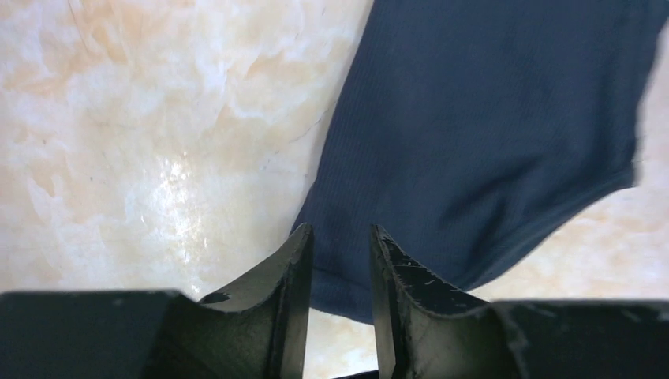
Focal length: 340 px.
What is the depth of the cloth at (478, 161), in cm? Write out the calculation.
Physical size ≈ 16.6 cm
Edges: (320, 161), (633, 161)
Size in pixels = 633 − 320 = 313 px
Depth = focal length × physical size / size in pixels = 340 × 16.6 / 313 = 18.0 cm
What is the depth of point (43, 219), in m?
0.178
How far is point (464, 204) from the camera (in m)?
0.182
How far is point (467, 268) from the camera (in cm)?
18.6
